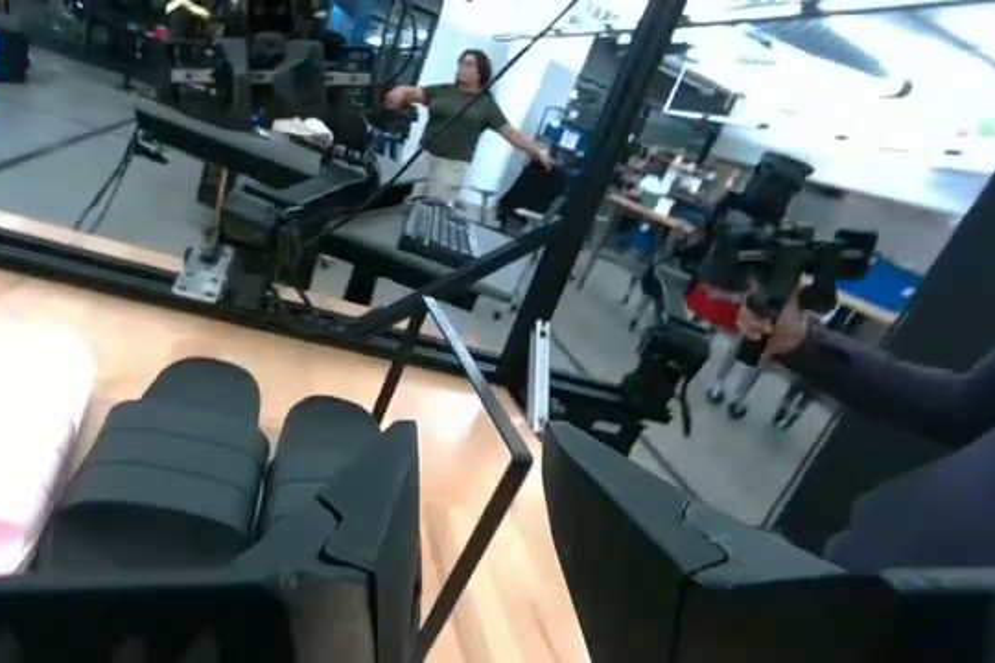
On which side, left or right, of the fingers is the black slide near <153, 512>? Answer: left
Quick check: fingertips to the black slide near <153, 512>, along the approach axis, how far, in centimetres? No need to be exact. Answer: approx. 14 cm
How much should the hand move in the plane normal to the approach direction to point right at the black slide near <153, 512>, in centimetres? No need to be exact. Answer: left by 14 cm and down by 12 cm
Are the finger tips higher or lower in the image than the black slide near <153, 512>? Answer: higher
